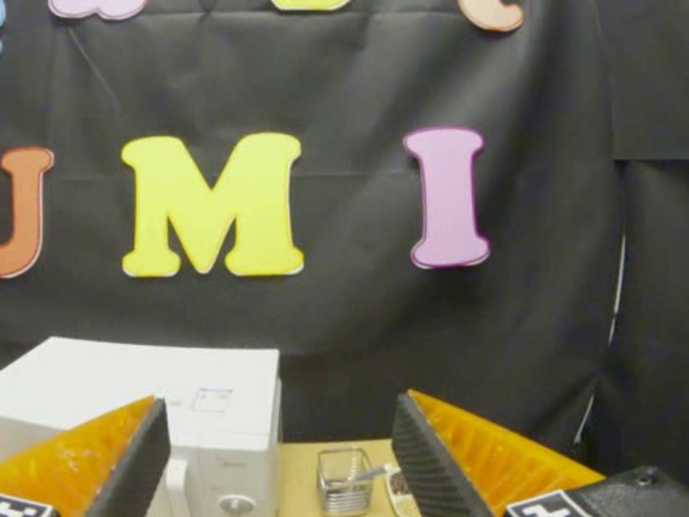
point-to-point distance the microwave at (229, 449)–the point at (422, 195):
25 inches
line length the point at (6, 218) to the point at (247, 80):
24 inches
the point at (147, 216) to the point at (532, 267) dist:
32 inches
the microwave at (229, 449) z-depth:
17 inches
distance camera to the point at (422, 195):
35 inches
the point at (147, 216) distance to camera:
32 inches
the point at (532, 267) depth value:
36 inches
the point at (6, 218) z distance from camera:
29 inches
